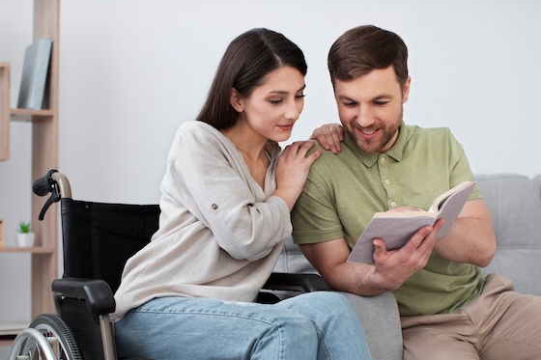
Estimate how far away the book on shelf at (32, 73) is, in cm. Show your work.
Endpoints: (40, 38), (30, 109)
Physical size ≈ 25.7 cm
Size in the image = √((40 - 30)² + (109 - 38)²) = 72 px
Focal length ≈ 830 px
Depth = focal length · physical size / size in the image = 830 · 25.7 / 72 = 296.3 cm
